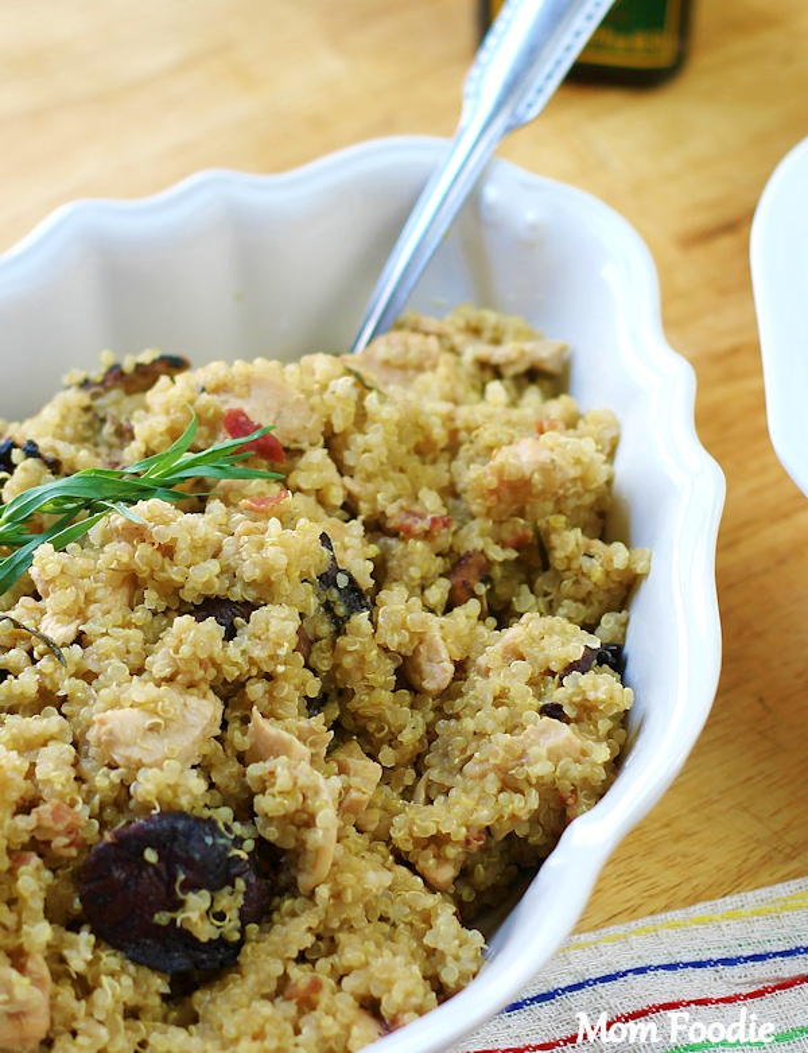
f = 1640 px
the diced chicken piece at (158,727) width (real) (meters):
0.012
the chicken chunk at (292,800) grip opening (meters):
0.013
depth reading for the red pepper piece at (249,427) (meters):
0.293
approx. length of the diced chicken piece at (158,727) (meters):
0.020
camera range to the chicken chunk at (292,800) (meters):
0.248
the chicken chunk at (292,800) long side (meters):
0.028
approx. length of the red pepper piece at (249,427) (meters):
0.013
